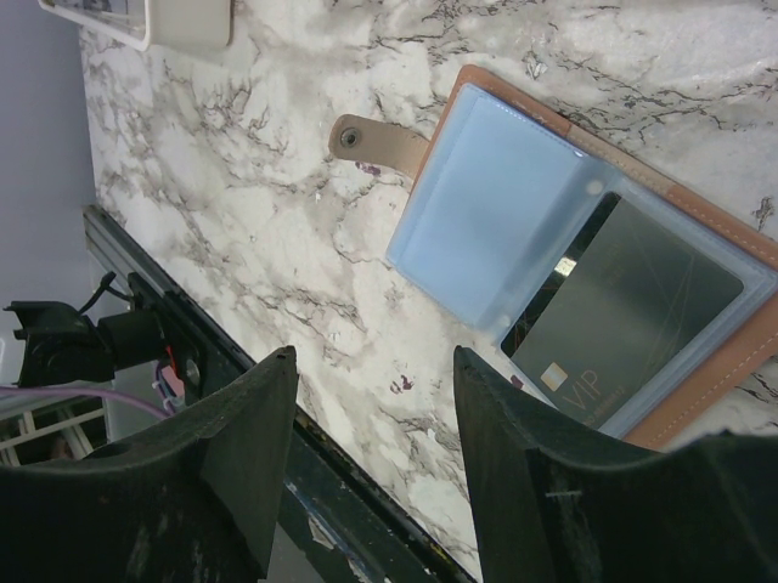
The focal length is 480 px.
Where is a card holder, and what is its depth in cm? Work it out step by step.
Pixel: (514, 179)
Edge pixels: (493, 336), (611, 146)
Span in pixels = sqrt((611 - 493)^2 + (336 - 146)^2) = 224 px
Real span ≈ 9.5 cm
Depth = focal length * real span / span in pixels = 480 * 9.5 / 224 = 20.4 cm
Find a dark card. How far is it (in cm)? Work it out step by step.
Pixel: (633, 292)
Edge pixels: (551, 275), (670, 359)
Span in pixels = sqrt((670 - 551)^2 + (359 - 275)^2) = 146 px
Real span ≈ 5.3 cm
Depth = focal length * real span / span in pixels = 480 * 5.3 / 146 = 17.4 cm
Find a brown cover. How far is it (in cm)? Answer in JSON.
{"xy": [749, 346], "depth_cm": 15.6}
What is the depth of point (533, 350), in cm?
20.6
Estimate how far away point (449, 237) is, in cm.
22.4
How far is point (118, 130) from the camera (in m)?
0.542
